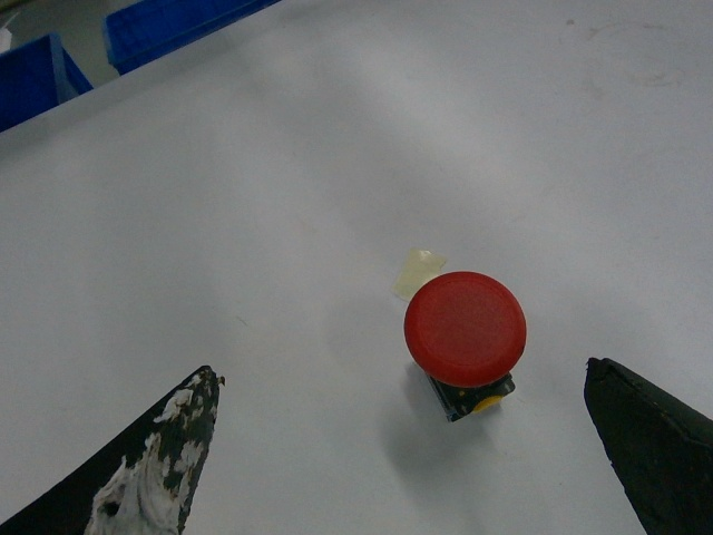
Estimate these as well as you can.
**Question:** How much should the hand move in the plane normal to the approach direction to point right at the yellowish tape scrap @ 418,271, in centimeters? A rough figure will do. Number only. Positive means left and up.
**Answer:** (-2, -5)

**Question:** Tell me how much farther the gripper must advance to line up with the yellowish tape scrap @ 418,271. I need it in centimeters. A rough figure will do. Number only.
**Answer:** 13

